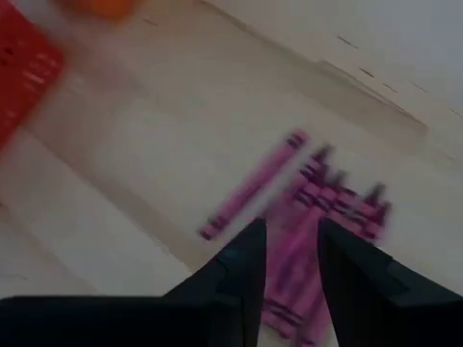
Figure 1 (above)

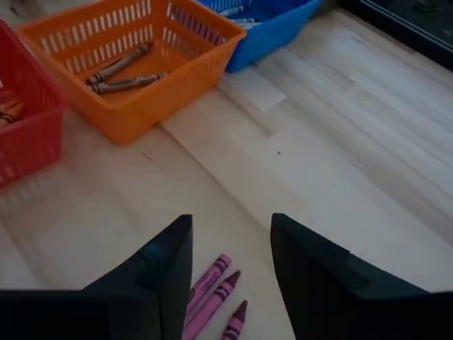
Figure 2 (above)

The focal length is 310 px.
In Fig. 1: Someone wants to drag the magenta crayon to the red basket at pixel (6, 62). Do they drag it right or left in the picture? left
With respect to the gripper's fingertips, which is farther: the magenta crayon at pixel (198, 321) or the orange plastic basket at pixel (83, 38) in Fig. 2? the orange plastic basket
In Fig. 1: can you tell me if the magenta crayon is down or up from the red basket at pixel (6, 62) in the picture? down
